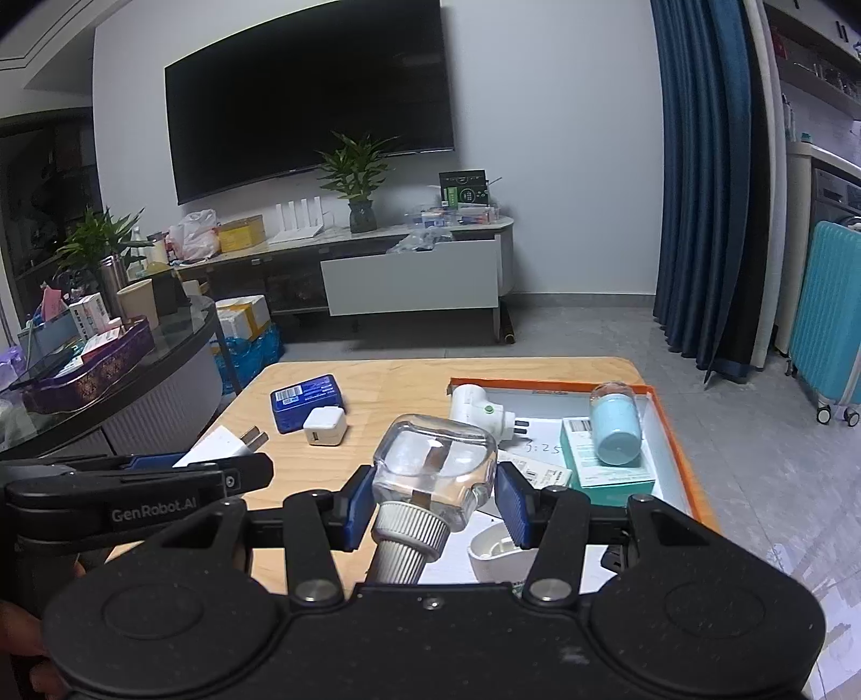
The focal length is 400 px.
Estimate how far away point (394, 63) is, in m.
1.256
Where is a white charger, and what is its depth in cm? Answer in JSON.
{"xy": [324, 426], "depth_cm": 42.9}
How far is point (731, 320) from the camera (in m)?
1.028
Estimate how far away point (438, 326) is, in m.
1.704
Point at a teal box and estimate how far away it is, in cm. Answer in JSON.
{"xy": [608, 484], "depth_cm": 30.6}
